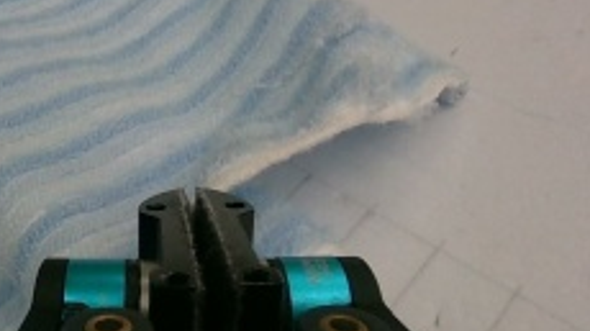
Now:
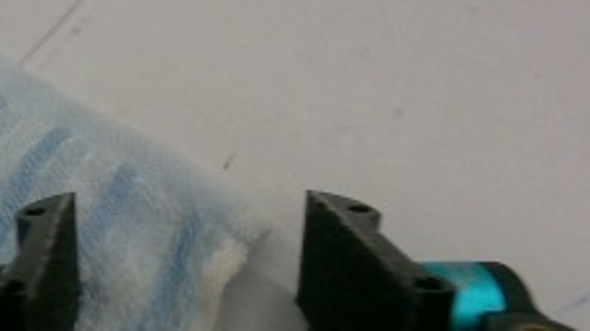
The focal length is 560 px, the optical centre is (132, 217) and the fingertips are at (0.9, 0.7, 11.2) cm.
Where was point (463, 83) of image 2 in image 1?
out of view
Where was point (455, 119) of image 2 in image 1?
out of view
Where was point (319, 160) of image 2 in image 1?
[517, 59]
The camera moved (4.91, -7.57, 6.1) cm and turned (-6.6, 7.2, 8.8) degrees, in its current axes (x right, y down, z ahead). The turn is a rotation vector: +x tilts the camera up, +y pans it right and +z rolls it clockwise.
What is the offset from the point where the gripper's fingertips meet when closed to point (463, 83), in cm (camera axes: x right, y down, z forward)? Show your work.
Match in image 1: out of view, so can't triangulate
Depth ≈ 12.5 cm
Right of the camera = (x − centre x) × depth / focal length = (463 − 132) × 12.5 / 560 = 7.4 cm
Down from the camera = (y − centre y) × depth / focal length = (83 − 217) × 12.5 / 560 = -3.0 cm
Offset = (right, down, depth) − fingertips = (7.4, -3.0, 12.5) − (0.9, 0.7, 11.2) = (6.5, -3.7, 1.3) cm
Would the fingertips close on that exact spot? no
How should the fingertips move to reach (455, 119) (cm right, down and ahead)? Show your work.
Match in image 1: out of view, so can't triangulate
Depth ≈ 12.1 cm
Right of the camera = (x − centre x) × depth / focal length = (455 − 132) × 12.1 / 560 = 7.0 cm
Down from the camera = (y − centre y) × depth / focal length = (119 − 217) × 12.1 / 560 = -2.1 cm
Offset = (right, down, depth) − fingertips = (7.0, -2.1, 12.1) − (0.9, 0.7, 11.2) = (6.1, -2.8, 0.9) cm
Would the fingertips close on that exact spot? no
